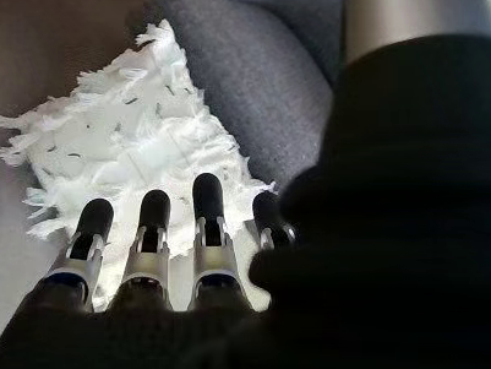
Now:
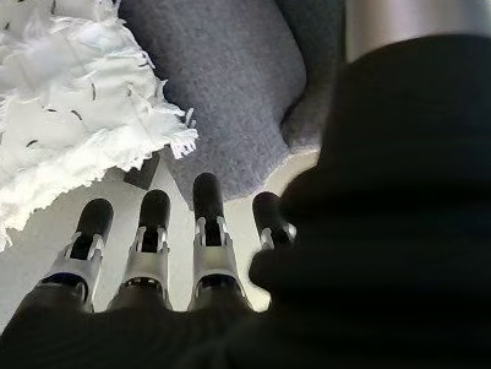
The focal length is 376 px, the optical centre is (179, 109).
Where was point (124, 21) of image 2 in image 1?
[209, 108]
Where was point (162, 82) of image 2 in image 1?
[245, 159]
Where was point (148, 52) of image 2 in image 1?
[233, 134]
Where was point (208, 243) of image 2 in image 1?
on the gripper
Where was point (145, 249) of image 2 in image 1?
on the gripper
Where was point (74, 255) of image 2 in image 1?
on the gripper
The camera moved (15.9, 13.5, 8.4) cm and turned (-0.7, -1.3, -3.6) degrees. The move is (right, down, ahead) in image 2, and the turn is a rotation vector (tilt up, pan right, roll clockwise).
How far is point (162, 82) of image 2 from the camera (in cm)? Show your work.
In image 1: (245, 159)
Lens distortion: small
With the camera's turn undone = (245, 159) rotated by (0.7, 1.3, 3.6) degrees = (251, 159)
Parallax in x = 251 - 162 = 89 px
Pixels from centre = 251 - 179 = 72 px
Depth = (focal length * move right - pixels from centre * move ahead) / parallax = (376 * 15.9 - 72 * 8.4) / 89 = (5978.4 - 604.8) / 89 = 5373.6 / 89 = 60.4 cm
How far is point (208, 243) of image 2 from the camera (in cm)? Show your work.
In image 1: it moves with the camera, so can't triangulate
Depth by eye ≈ 11.8 cm
